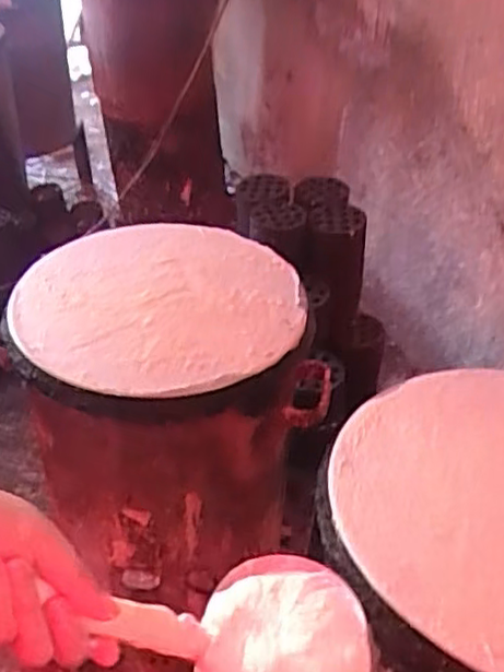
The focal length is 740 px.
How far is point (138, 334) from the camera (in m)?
0.921
